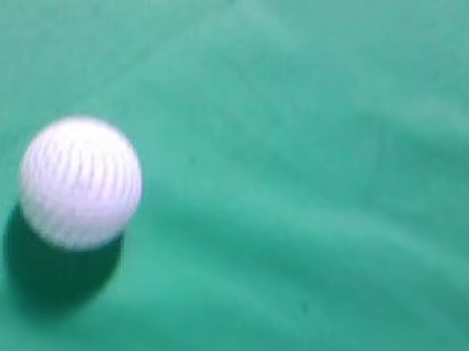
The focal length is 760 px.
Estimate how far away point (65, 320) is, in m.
0.26
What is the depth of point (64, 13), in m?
0.28
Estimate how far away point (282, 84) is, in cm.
28.0
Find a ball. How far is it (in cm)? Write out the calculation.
Position in the image: (79, 172)
Edges: (81, 116), (81, 249)
Span in the image = 249 − 116 = 133 px
True span ≈ 4.2 cm
Distance = focal length × true span / span in the image = 760 × 4.2 / 133 = 24.0 cm
